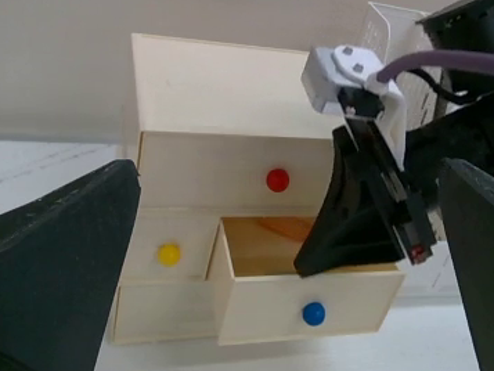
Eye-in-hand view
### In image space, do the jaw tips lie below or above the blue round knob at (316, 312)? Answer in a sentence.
In the photo, the jaw tips are above the blue round knob at (316, 312).

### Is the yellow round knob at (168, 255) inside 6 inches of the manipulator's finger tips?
no

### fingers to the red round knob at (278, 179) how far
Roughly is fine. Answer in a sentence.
The red round knob at (278, 179) sits 12 inches from the gripper's fingertips.

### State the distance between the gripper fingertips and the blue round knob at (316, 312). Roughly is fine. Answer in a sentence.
The blue round knob at (316, 312) lies roughly 13 inches from the fingertips.

